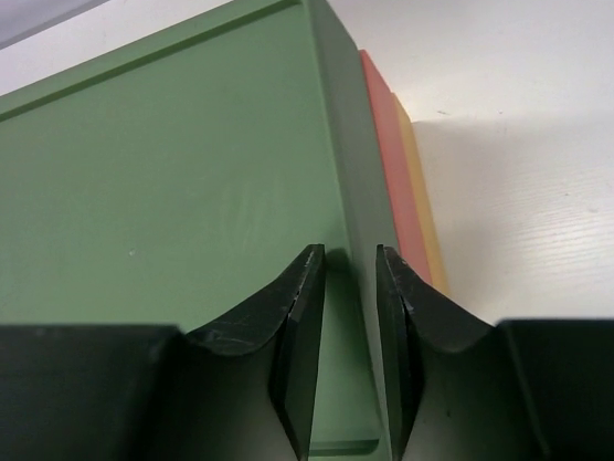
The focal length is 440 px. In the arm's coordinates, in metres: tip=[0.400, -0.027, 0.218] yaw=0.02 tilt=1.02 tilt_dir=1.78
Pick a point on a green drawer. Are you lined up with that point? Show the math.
Green drawer: pixel (175, 165)
Going straight down, the gripper lands at: (349, 254)
Error right in the picture ≈ -0.073 m
Error up in the picture ≈ 0.036 m
Picture right, in the arm's axes = (cos(yaw), sin(yaw)) = (cos(0.02), sin(0.02)) = (1.000, 0.020)
Picture up, in the arm's axes = (-sin(yaw), cos(yaw)) = (-0.020, 1.000)
Move = error right · picture right + error up · picture up = -0.073 · (1.000, 0.020) + 0.036 · (-0.020, 1.000) = (-0.074, 0.035) m
New position = tip + move = (0.400, -0.027) + (-0.074, 0.035) = (0.326, 0.008) m
Length of the move = √((-0.074)² + 0.035²) = 0.082 m
Lined up (within 0.02 m)? 0.082 ≥ 0.02, so no
